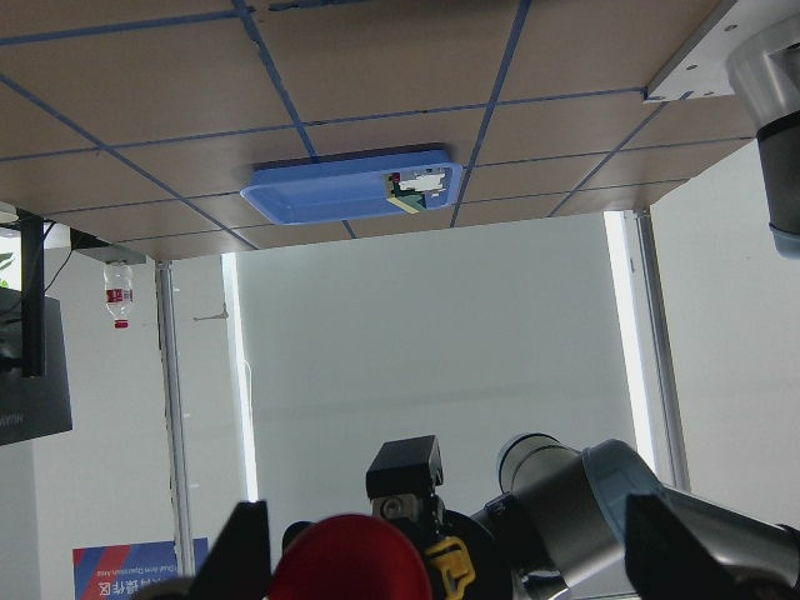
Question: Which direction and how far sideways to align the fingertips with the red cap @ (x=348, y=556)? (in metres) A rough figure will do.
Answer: Left by 0.03 m.

